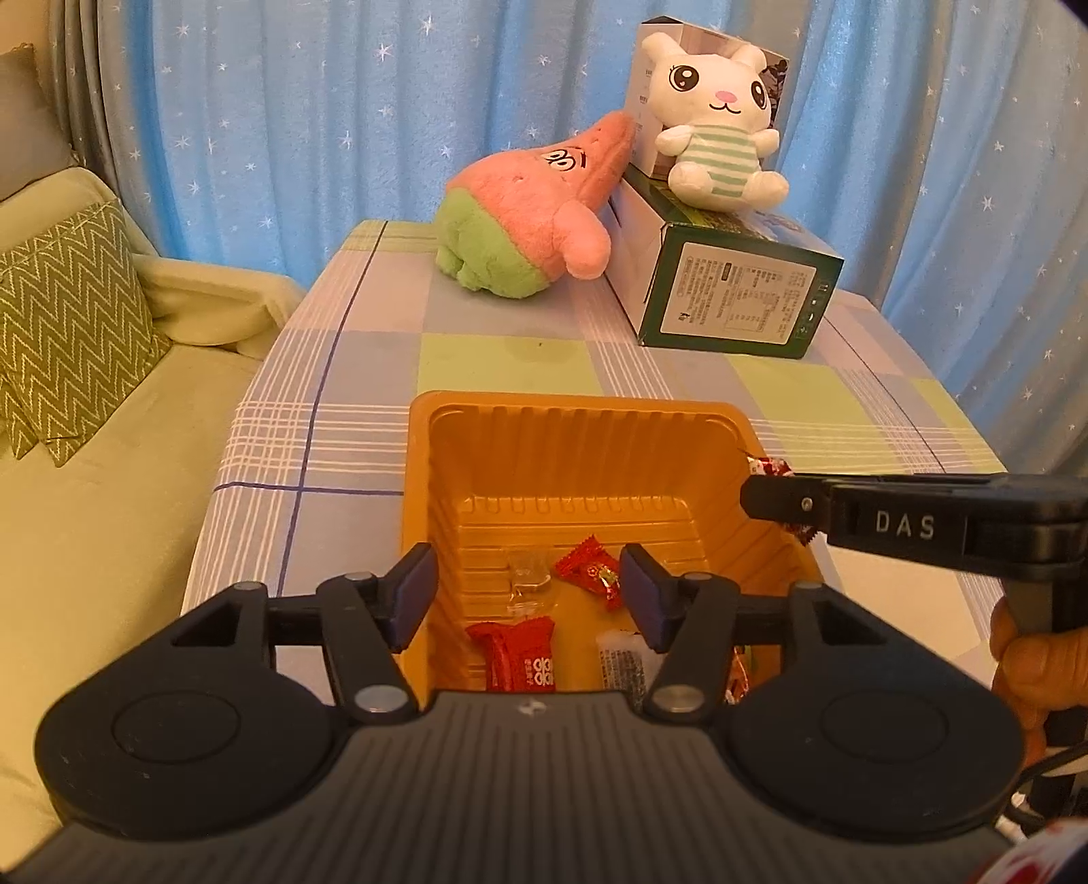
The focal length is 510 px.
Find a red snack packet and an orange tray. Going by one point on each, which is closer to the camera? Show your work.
Red snack packet: pixel (587, 566), depth ≈ 28.1 cm
Orange tray: pixel (504, 470), depth ≈ 31.2 cm
Comparison: 28.1 < 31.2
Answer: red snack packet
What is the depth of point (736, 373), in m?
0.460
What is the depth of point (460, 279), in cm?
48.5
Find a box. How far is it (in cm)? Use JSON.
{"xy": [697, 281], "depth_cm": 42.7}
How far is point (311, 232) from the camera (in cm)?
90.0
